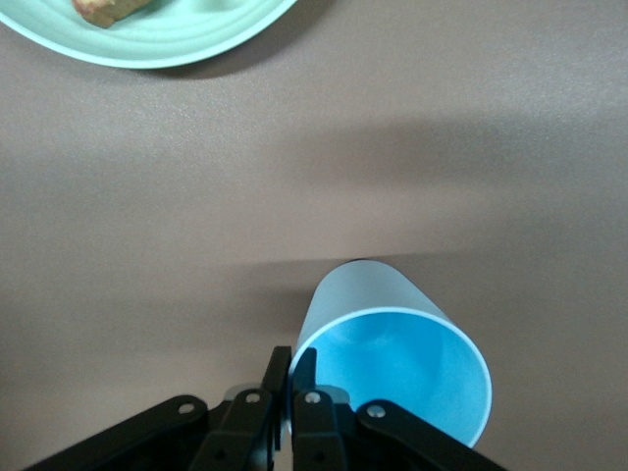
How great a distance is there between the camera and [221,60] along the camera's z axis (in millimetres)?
184

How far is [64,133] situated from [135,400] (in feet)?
0.540

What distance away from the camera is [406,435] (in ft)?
0.327

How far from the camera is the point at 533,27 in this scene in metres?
0.175

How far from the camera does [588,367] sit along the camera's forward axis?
0.223 m

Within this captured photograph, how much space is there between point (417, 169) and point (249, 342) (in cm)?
13.7

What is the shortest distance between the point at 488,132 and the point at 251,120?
0.389 feet

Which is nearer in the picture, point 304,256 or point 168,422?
point 168,422

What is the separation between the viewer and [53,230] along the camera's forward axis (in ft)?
0.691

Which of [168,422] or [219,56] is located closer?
[168,422]

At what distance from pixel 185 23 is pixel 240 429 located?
172 millimetres

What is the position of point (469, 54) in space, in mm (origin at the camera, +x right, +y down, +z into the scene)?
(72, -88, 179)

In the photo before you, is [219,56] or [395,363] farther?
[395,363]

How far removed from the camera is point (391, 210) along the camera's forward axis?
201 mm

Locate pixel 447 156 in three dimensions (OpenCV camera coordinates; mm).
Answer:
(66, -42, 193)

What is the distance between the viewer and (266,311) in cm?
22.0

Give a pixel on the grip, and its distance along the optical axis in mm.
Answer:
(306, 378), 135 mm

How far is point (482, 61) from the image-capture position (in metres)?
0.180
